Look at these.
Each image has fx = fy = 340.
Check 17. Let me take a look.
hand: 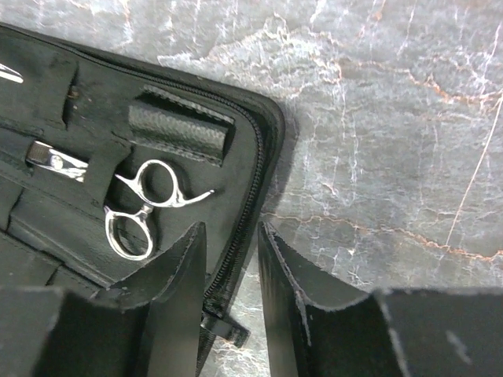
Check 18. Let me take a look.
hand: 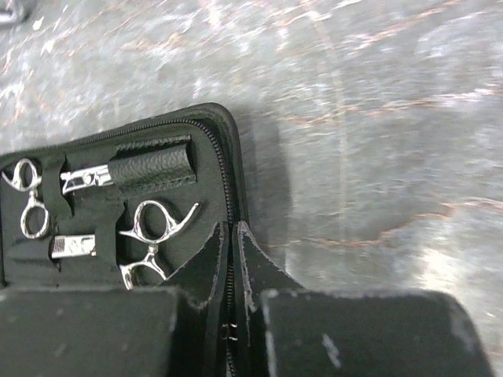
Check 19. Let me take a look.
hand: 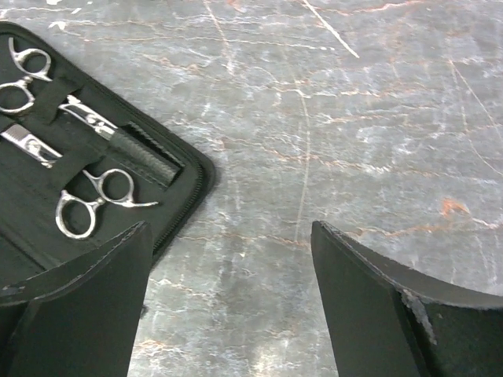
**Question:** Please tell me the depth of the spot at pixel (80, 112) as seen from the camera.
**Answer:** approx. 23.6cm

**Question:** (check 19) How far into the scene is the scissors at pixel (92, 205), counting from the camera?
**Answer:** approx. 21.8cm

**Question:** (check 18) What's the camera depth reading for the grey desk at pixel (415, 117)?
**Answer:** approx. 15.3cm

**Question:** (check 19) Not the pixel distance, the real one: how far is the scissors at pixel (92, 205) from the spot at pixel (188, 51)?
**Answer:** approx. 14.1cm

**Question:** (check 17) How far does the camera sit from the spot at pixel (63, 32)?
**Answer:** approx. 20.2cm

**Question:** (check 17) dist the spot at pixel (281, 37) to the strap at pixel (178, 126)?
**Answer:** approx. 6.5cm

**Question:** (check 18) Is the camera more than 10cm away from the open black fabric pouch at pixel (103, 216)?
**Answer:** yes

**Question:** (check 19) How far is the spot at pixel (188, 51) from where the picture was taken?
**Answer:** approx. 26.7cm

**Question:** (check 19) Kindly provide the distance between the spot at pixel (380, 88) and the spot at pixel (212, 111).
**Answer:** approx. 13.1cm

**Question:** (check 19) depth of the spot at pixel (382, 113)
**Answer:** approx. 26.2cm

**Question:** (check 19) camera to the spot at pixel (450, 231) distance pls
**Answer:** approx. 24.1cm

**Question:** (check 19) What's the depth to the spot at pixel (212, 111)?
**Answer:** approx. 25.5cm

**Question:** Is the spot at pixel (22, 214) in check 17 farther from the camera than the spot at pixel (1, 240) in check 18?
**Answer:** no

